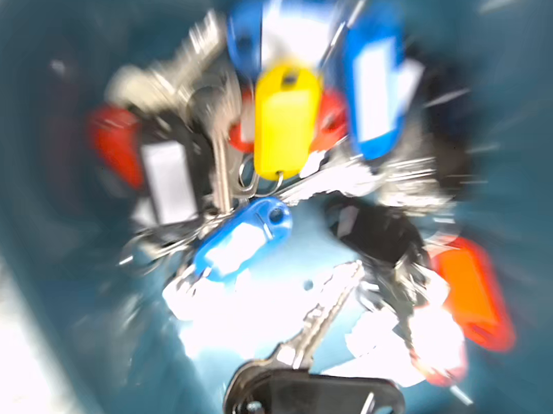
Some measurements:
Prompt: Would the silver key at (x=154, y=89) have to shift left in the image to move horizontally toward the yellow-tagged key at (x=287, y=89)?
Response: no

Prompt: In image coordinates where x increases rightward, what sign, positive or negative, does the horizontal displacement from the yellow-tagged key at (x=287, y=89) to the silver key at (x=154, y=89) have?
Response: negative

